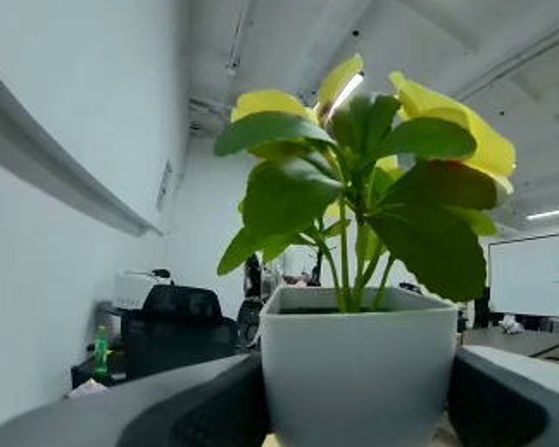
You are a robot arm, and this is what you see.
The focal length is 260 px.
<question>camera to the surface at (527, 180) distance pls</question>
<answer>4242 mm from the camera.</answer>
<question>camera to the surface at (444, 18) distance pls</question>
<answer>1693 mm from the camera.</answer>
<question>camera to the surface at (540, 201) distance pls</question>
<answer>4751 mm from the camera.</answer>
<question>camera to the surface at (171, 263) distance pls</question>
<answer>3774 mm from the camera.</answer>
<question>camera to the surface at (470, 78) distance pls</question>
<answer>2228 mm from the camera.</answer>
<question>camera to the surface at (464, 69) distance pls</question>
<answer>2157 mm from the camera.</answer>
